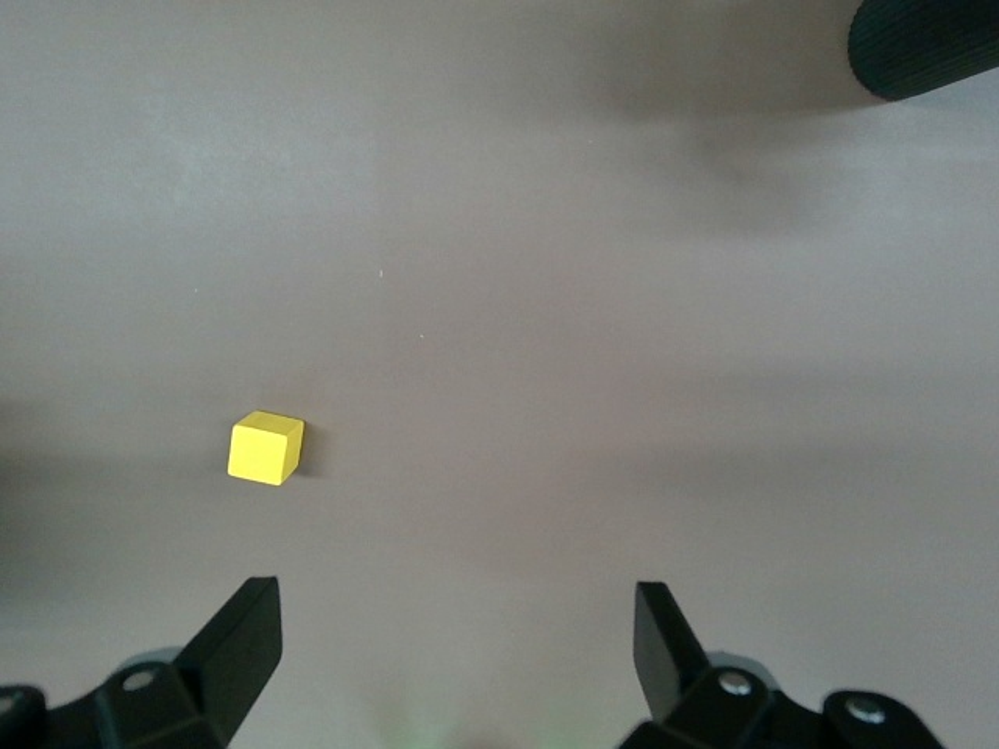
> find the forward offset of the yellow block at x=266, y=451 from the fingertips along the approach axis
Depth-wise, along the approach, the yellow block at x=266, y=451 lies in front of the fingers by 37.3 centimetres.
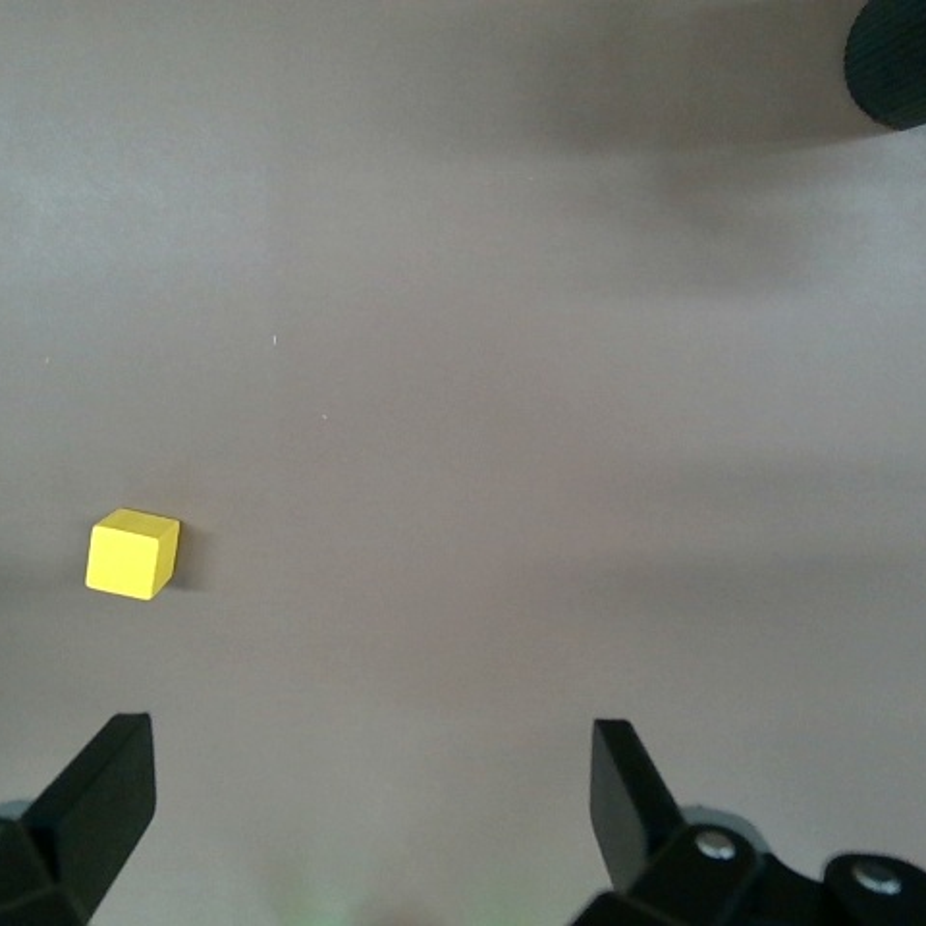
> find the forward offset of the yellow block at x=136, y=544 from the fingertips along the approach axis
Depth-wise, along the approach, the yellow block at x=136, y=544 lies in front of the fingers by 37.6 centimetres.
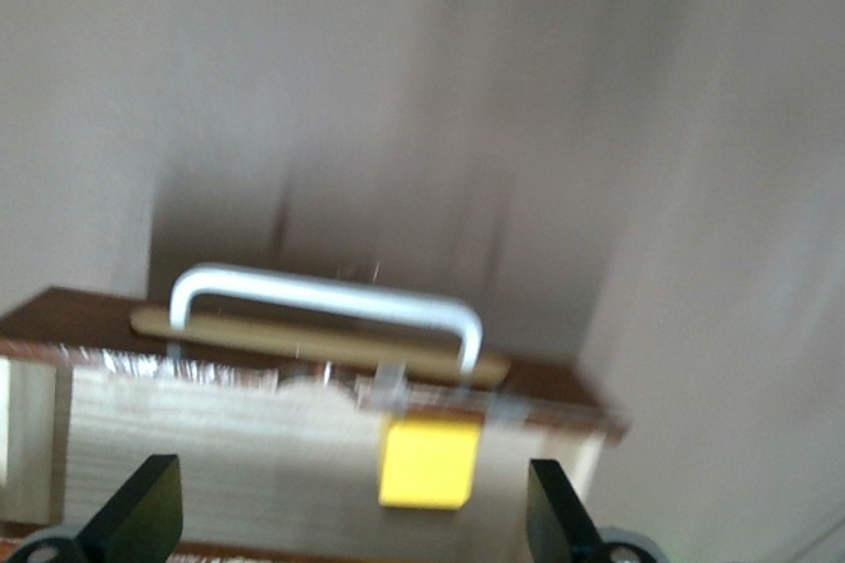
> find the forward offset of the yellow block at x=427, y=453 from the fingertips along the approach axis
Depth-wise, along the approach, the yellow block at x=427, y=453 lies in front of the fingers by 18.0 centimetres.
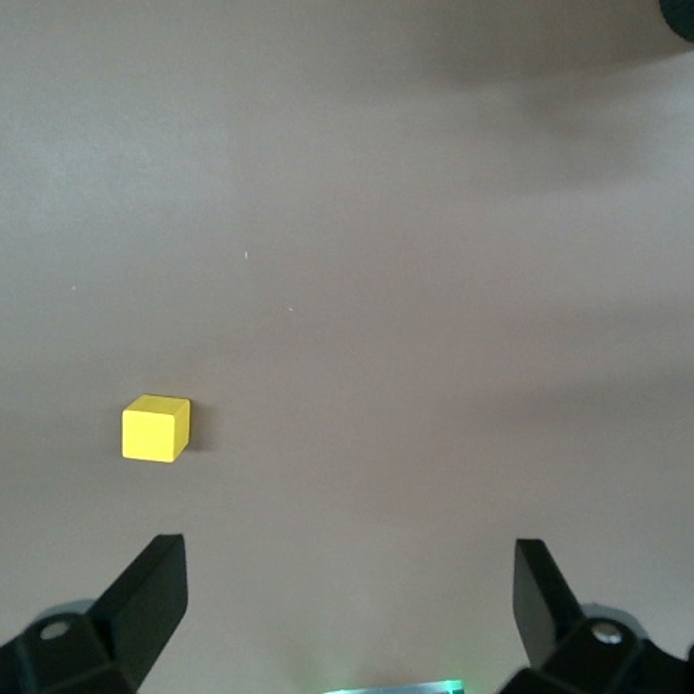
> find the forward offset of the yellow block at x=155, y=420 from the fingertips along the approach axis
Depth-wise, along the approach, the yellow block at x=155, y=420 lies in front of the fingers by 36.4 centimetres.
